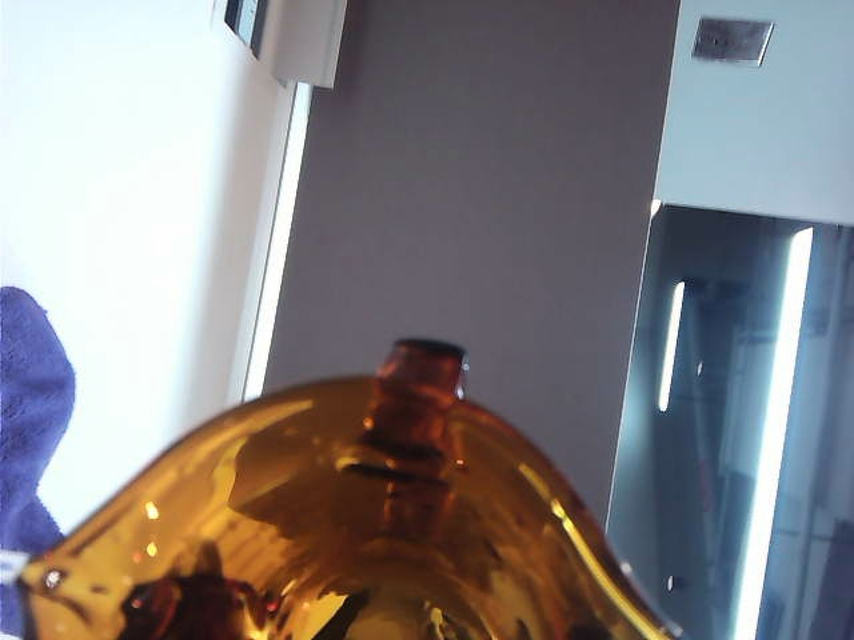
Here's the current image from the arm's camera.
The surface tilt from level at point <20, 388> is 17°.
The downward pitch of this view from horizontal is 9°.
